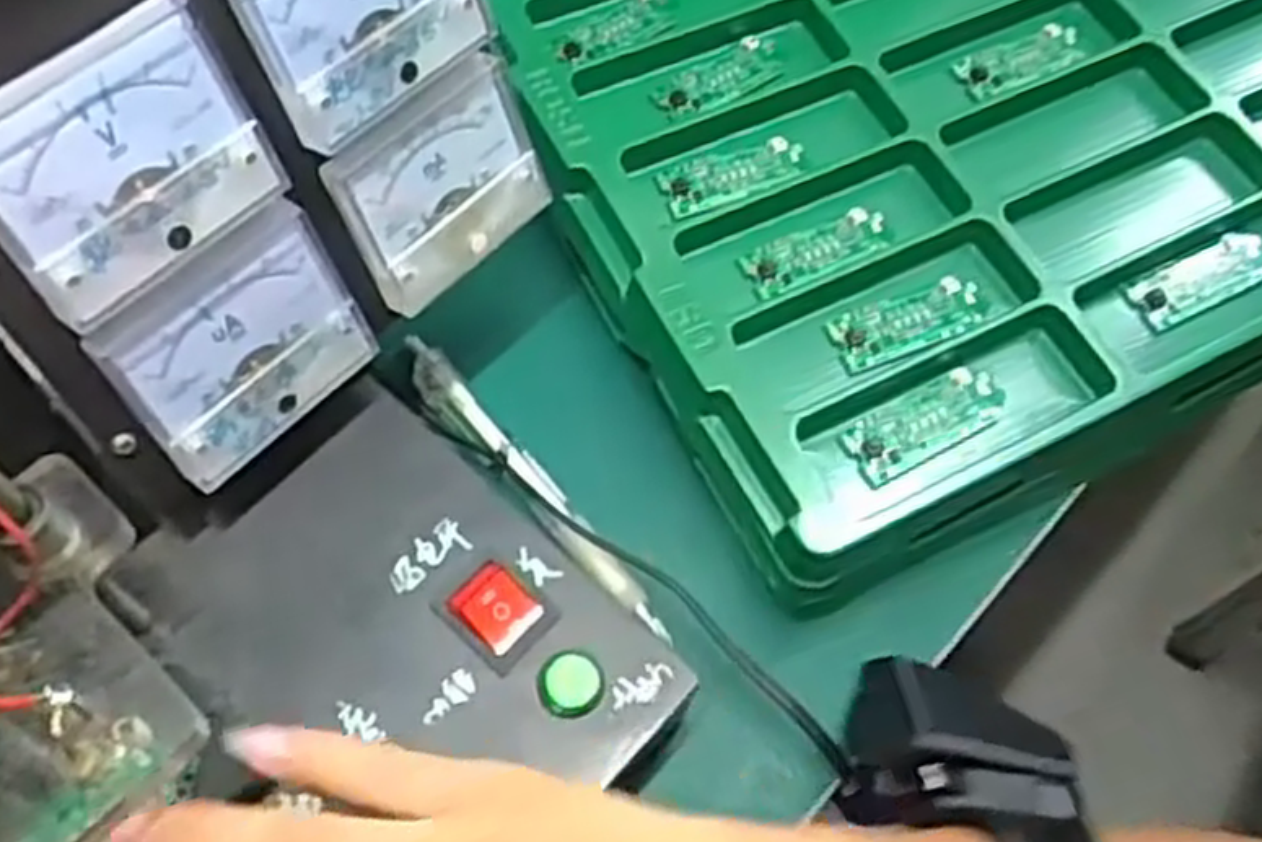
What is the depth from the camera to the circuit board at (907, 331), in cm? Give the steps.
Edges: (835, 350), (984, 292)
True size across the view ≈ 5.7 cm
Size in pixels = √((984 − 835)² + (350 − 292)²) = 160 px
Focal length ≈ 1180 px
Distance = focal length × true size / size in pixels = 1180 × 5.7 / 160 = 42.0 cm
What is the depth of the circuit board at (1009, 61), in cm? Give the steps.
Edges: (957, 82), (1080, 32)
True size across the view ≈ 5.6 cm
Size in pixels = √((1080 − 957)² + (82 − 32)²) = 133 px
Distance = focal length × true size / size in pixels = 1180 × 5.6 / 133 = 49.7 cm
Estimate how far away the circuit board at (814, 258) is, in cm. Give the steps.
Edges: (746, 280), (887, 219)
True size across the view ≈ 5.7 cm
Size in pixels = √((887 − 746)² + (280 − 219)²) = 154 px
Distance = focal length × true size / size in pixels = 1180 × 5.7 / 154 = 43.7 cm
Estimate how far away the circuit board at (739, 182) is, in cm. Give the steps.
Edges: (663, 200), (804, 149)
True size across the view ≈ 5.8 cm
Size in pixels = √((804 − 663)² + (200 − 149)²) = 150 px
Distance = focal length × true size / size in pixels = 1180 × 5.8 / 150 = 45.6 cm
